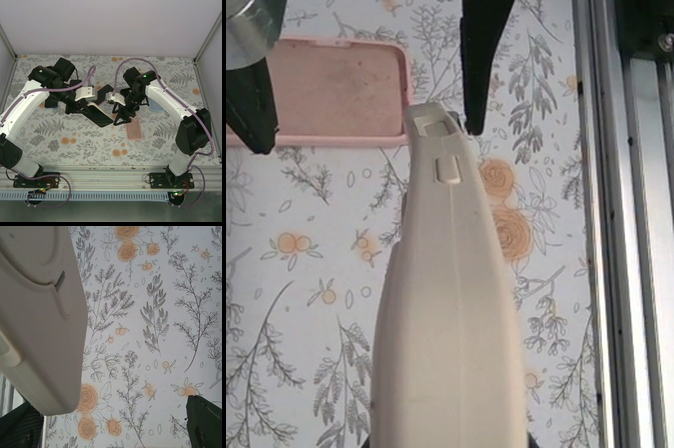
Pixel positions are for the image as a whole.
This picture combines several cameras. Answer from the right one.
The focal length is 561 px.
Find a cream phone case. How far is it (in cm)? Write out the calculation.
Pixel: (452, 319)
Opposite edges: (376, 326), (519, 326)
Apparent size = 519 - 376 = 143 px
Physical size ≈ 1.8 cm
Distance = focal length · physical size / apparent size = 561 · 1.8 / 143 = 7.1 cm
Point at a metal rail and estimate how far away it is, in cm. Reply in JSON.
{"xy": [650, 319], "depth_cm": 37.7}
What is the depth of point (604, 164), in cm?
40.5
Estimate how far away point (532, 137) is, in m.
0.40
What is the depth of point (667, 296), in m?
0.38
